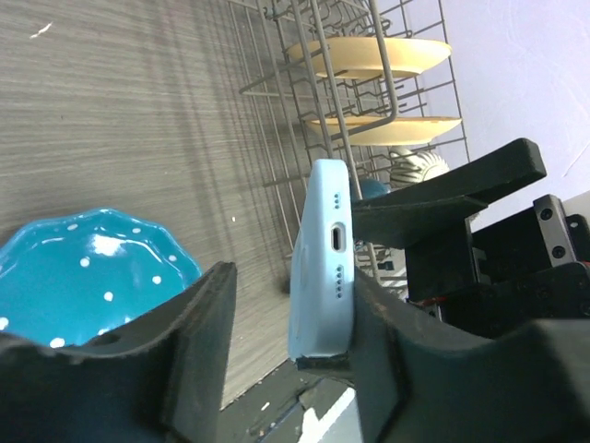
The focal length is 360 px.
### how far away is point (475, 141) from the camera in this shot
Reply in plain English.
The camera sees point (475, 141) at a depth of 76cm.

### Between point (153, 304) and point (475, 141), what's the distance? Reply in plain English.
The actual distance between point (153, 304) and point (475, 141) is close to 71cm.

### Quick one: depth of point (153, 304)? Reply in plain English.
Point (153, 304) sits 32cm from the camera.

### What's the depth of point (275, 89) in this frame? Reply in plain English.
Looking through the camera, point (275, 89) is about 51cm away.

### Tell me the distance from the camera to point (503, 35). Reply in plain English.
The z-distance from the camera to point (503, 35) is 69cm.

### nearer the camera? point (314, 188) or point (206, 184)
Reply in plain English.
Checking point (314, 188) against point (206, 184), the one with less depth is point (314, 188).

### What distance separates point (314, 188) from point (503, 35)? Reply in plain English.
Measured point to point, point (314, 188) and point (503, 35) are 77cm apart.

